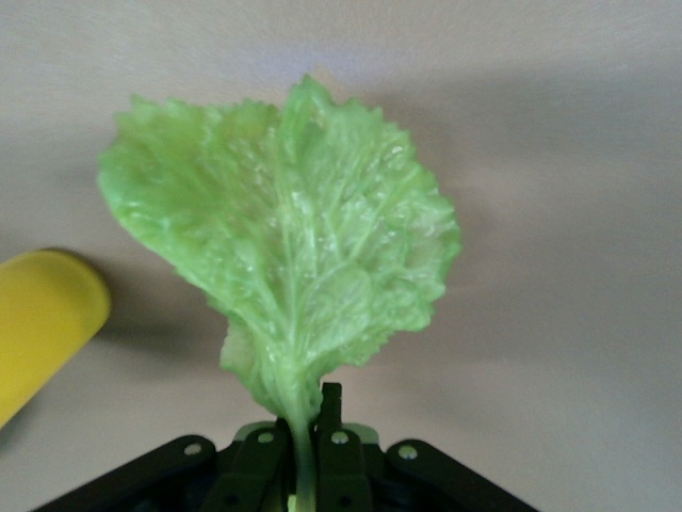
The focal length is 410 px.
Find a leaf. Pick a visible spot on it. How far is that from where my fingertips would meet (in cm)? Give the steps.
Where the fingertips would meet: at (316, 408), depth ≈ 16.4 cm
Leaf: at (288, 245), depth ≈ 12.4 cm
Ahead = object depth − fingertip depth = 12.4 − 16.4 = -4.0 cm
Right of the fingertips ≈ -0.6 cm
Down from the fingertips ≈ -6.3 cm
Straight-line distance = √(ahead² + right² + down²) = √((-4.0)² + (-0.6)² + (-6.3)²) = 7.5 cm
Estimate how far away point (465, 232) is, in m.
0.174
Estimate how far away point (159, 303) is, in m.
0.193
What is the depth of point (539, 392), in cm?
20.8
